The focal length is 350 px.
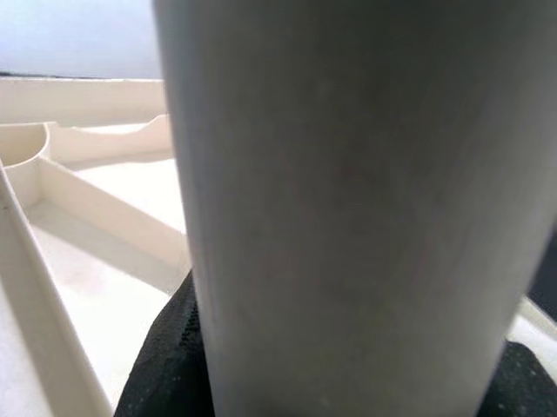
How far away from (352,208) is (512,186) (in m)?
0.023

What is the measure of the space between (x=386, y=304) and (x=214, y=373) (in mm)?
32

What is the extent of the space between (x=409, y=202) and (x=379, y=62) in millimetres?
19

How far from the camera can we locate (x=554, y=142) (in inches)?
1.95

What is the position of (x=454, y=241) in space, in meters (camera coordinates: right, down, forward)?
(0.026, 0.005, 0.051)

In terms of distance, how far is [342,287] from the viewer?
54 millimetres

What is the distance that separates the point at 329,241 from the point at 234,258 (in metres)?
0.016

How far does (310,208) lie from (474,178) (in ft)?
0.074

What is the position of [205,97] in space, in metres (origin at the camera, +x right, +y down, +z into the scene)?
(-0.010, -0.016, 0.051)

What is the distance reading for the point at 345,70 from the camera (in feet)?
0.143

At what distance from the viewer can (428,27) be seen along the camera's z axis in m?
0.041

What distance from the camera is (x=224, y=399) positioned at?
62 millimetres

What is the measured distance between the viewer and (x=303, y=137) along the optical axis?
47mm

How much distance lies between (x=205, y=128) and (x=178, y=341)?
0.037 m

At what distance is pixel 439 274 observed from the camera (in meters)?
0.053

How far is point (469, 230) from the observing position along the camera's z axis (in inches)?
2.00

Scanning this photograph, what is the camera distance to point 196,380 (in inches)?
2.36

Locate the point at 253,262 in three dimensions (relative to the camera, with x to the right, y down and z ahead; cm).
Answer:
(-0.4, 0.9, 5.7)
